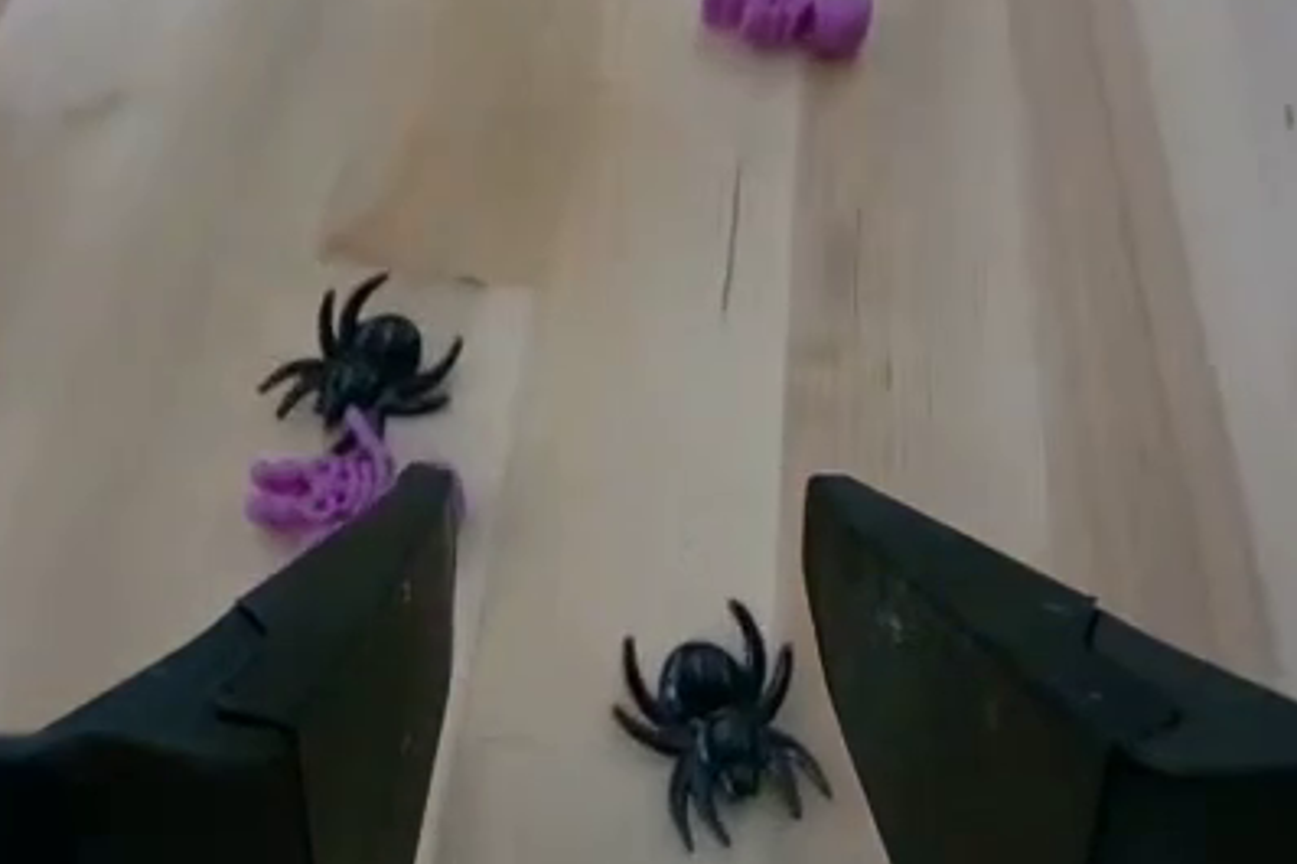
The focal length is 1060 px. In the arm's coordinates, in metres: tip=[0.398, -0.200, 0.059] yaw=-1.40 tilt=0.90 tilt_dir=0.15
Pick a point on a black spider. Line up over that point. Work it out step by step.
Black spider: at (715, 712)
Where the gripper would land: (596, 669)
Error right in the image: about 0.017 m
Error up in the image: about -0.007 m
Image right, in the arm's axes = (cos(yaw), sin(yaw)) = (cos(-1.40), sin(-1.40)) = (0.170, -0.985)
Image up, in the arm's axes = (-sin(yaw), cos(yaw)) = (0.985, 0.170)
Move = error right * image right + error up * image up = 0.017 * (0.170, -0.985) + (-0.007) * (0.985, 0.170) = (-0.004, -0.018) m
Goal = tip + move = (0.398, -0.200) + (-0.004, -0.018) = (0.394, -0.218) m
Distance to move = sqrt((-0.004)^2 + (-0.018)^2) = 0.018 m
Lined up before the move (within 0.02 m)? 0.018 < 0.02, so yes
